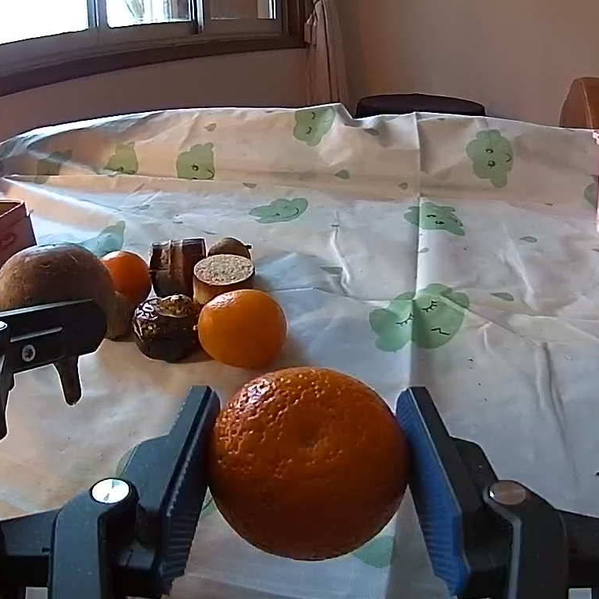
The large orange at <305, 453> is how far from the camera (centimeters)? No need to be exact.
About 9 centimeters from the camera.

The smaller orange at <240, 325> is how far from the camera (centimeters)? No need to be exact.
About 21 centimeters from the camera.

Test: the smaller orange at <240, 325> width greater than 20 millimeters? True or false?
True.

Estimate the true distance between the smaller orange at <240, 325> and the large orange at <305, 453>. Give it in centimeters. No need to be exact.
About 12 centimeters apart.

